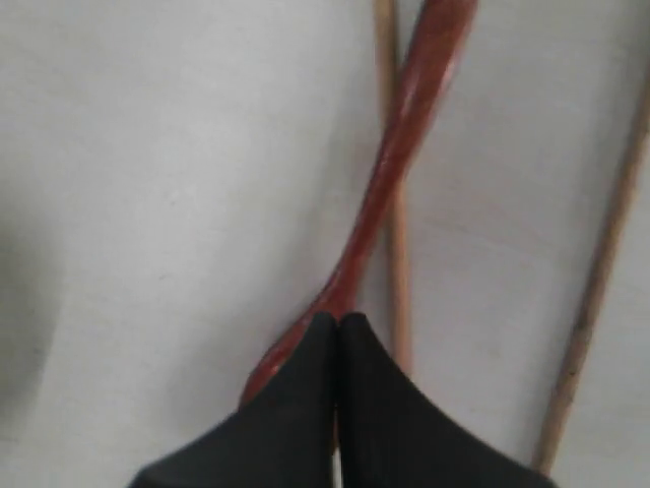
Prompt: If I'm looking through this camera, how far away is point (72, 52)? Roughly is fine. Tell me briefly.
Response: Relative to the camera, point (72, 52) sits at a depth of 160mm.

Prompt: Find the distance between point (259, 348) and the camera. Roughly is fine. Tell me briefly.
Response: The camera is separated from point (259, 348) by 182mm.

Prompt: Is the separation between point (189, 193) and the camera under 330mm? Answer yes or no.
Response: Yes.

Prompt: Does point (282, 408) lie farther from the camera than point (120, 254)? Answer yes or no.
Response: No.

